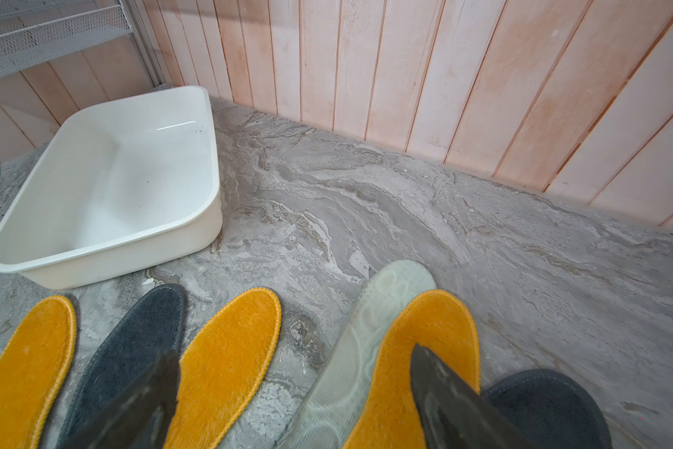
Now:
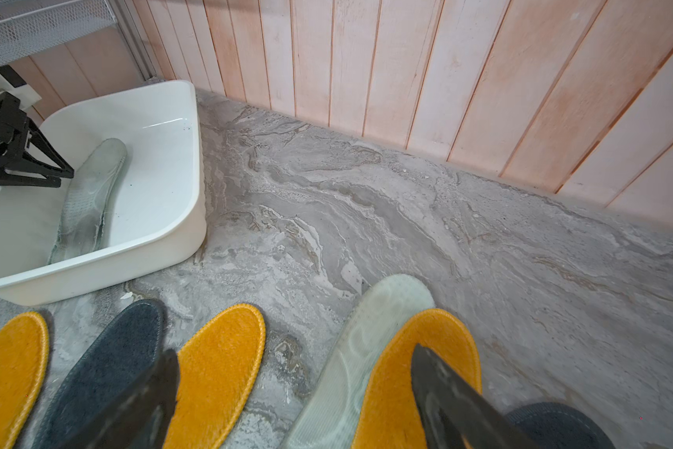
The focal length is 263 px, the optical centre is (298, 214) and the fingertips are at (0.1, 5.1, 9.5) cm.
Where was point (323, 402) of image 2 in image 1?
[337, 371]
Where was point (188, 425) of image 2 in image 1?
[214, 392]
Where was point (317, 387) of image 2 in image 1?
[331, 359]
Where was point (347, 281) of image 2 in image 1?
[355, 268]
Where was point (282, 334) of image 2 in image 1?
[297, 313]
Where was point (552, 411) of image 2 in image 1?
[542, 376]
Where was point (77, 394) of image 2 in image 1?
[107, 367]
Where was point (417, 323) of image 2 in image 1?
[420, 302]
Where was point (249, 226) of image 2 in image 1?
[262, 219]
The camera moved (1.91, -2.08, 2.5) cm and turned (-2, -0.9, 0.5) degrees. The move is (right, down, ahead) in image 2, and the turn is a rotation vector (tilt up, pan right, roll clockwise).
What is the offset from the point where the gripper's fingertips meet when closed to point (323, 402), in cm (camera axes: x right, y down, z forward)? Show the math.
In image 1: (337, 371)
Lens distortion: small
Corrected for the turn = (337, 371) rotated by (2, 0.9, -0.5) degrees = (342, 359)
Shift in y = 359 − 402 = -43 px
Pixels from centre = 359 − 214 = 145 px
Depth = (focal length × move down − pixels from centre × move ahead) / shift = (263 × (-2.08) − 145 × 2.5) / (-43) = (-547.04 − 362.5) / (-43) = -909.54 / (-43) = 21.2 cm
Right of the camera ≈ 2.0 cm
Down from the camera ≈ 14.3 cm
From the fingertips = (right, down, depth) − fingertips = (2.0, 14.3, 21.2) − (0.1, 5.1, 9.5) = (1.9, 9.2, 11.7) cm
Between the fingers? no
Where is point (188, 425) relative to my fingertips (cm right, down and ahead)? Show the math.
In image 1: (214, 392)
Lens distortion: small
Corrected for the turn = (214, 392) rotated by (2, 0.9, -0.5) degrees = (222, 379)
Shift in y = 379 − 425 = -46 px
Pixels from centre = 379 − 214 = 165 px
Depth = (focal length × move down − pixels from centre × move ahead) / shift = (263 × (-2.08) − 165 × 2.5) / (-46) = (-547.04 − 412.5) / (-46) = -959.54 / (-46) = 20.9 cm
Right of the camera ≈ -8.7 cm
Down from the camera ≈ 15.7 cm
From the fingertips = (right, down, depth) − fingertips = (-8.7, 15.7, 20.9) − (0.1, 5.1, 9.5) = (-8.8, 10.6, 11.4) cm
Between the fingers? no
